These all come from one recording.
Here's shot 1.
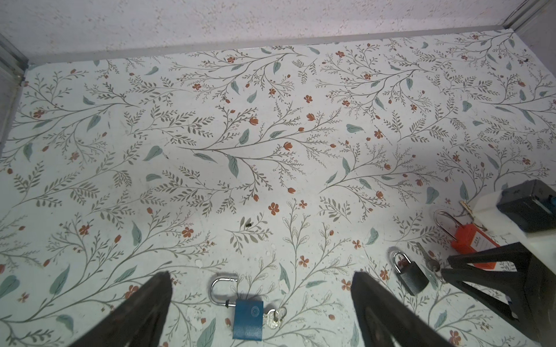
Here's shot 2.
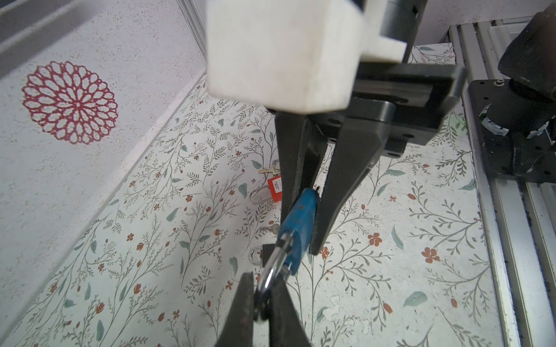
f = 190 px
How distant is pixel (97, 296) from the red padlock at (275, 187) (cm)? 37.5 centimetres
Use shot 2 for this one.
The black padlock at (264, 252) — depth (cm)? 30.6 centimetres
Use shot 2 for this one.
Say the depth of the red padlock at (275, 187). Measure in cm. 35.0 centimetres
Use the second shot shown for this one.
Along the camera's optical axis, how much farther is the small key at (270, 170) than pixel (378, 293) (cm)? 15.3 centimetres
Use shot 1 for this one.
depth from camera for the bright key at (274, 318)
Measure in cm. 24.1 centimetres
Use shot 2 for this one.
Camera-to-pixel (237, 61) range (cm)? 4.5 centimetres
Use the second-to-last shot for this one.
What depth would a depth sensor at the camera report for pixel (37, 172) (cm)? 29.0 centimetres
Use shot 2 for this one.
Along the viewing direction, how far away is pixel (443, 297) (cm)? 22.8 centimetres
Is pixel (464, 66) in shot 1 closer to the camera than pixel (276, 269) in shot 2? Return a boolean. False
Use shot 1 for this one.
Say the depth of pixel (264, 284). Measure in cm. 25.8 centimetres
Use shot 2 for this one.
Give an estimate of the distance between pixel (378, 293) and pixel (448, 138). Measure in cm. 27.2 centimetres
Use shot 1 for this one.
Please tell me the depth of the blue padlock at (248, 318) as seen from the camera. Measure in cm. 23.1 centimetres
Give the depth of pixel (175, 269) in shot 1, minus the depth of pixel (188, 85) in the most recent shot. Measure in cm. -45.3 centimetres
